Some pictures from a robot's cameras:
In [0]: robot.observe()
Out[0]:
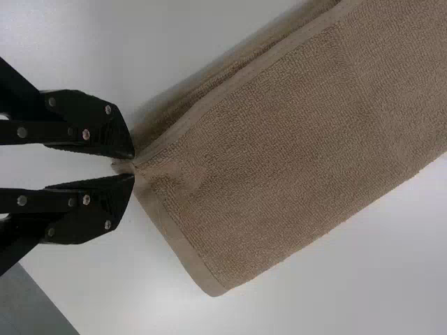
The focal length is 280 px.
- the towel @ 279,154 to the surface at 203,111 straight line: 3 inches
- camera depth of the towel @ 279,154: 9 inches
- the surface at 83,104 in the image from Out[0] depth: 5 inches
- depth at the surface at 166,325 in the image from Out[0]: 10 inches
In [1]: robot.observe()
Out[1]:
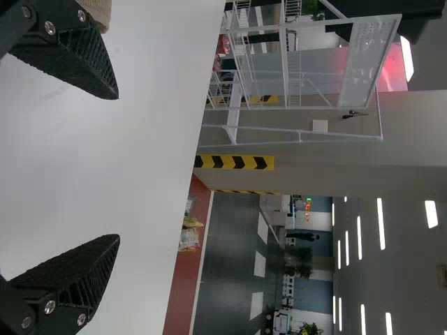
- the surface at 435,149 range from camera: 78 inches
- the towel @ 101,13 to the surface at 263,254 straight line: 308 inches
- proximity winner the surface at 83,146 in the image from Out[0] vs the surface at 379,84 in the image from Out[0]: The surface at 83,146 in the image from Out[0]
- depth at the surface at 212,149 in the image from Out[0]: 8 inches
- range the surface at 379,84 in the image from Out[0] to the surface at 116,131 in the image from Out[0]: 8 inches
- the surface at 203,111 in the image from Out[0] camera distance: 8 inches
